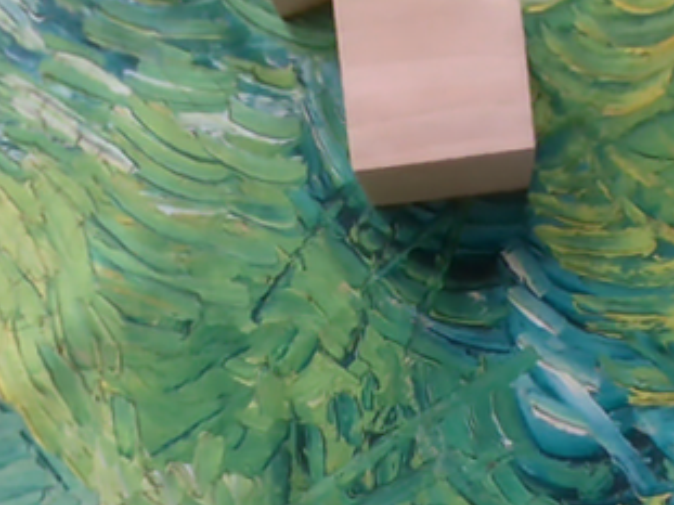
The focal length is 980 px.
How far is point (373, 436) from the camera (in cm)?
36.7
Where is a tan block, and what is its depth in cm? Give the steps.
Location: (432, 46)
Opposite edges: (346, 100), (527, 82)
Apparent span = √((527 - 346)² + (100 - 82)²) = 182 px
True span ≈ 5.9 cm
Depth = focal length · true span / apparent span = 980 · 5.9 / 182 = 31.8 cm
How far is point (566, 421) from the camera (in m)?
0.36
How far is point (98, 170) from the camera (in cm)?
37.9
